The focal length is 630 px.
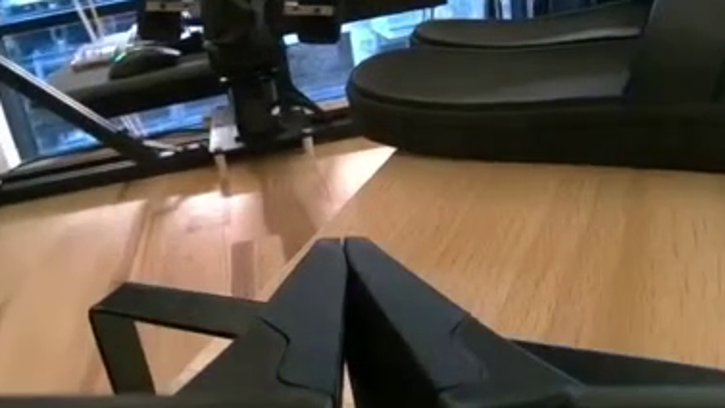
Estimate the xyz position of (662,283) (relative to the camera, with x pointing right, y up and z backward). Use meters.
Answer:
(0.086, -0.023, -0.194)

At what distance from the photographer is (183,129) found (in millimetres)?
855

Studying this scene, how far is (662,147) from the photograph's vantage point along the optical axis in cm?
24.7

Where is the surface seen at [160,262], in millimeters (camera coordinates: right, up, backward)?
(-175, -51, -528)

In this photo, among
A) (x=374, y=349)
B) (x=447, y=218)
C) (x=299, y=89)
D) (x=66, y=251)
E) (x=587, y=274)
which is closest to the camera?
(x=374, y=349)

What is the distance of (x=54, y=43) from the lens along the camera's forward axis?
3.46 m

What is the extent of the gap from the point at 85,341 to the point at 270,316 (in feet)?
1.35

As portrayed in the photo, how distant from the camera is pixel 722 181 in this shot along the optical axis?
0.789 feet

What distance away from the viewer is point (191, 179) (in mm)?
715

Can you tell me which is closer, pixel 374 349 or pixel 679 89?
pixel 374 349

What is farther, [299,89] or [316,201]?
[299,89]

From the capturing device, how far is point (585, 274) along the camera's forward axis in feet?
0.67

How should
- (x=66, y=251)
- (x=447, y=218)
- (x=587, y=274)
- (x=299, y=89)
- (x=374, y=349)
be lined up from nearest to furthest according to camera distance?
(x=374, y=349) < (x=587, y=274) < (x=447, y=218) < (x=66, y=251) < (x=299, y=89)

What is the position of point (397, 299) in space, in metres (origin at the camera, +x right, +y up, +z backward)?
(0.004, -0.012, -0.083)

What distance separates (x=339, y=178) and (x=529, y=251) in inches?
17.86

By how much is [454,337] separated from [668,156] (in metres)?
0.21

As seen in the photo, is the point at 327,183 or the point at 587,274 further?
the point at 327,183

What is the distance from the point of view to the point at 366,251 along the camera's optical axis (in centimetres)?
10.0

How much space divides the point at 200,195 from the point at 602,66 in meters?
0.48

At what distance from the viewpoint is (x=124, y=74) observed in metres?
1.08

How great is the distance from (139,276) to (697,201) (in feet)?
1.37

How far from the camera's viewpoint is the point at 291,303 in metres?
0.08
